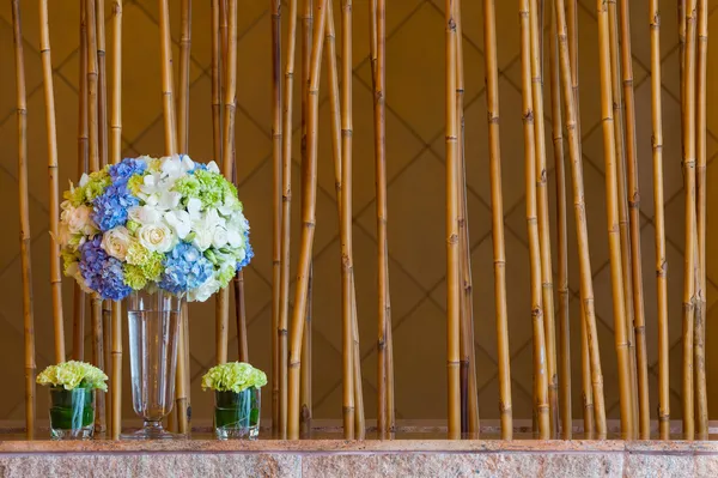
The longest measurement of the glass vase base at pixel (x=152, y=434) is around 0.13 m.
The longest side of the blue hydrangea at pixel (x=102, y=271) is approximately 0.13 m.
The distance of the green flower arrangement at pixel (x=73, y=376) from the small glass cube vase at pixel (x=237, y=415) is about 0.33 m.
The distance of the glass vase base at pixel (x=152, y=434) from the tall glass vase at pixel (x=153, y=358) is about 0.15 m.
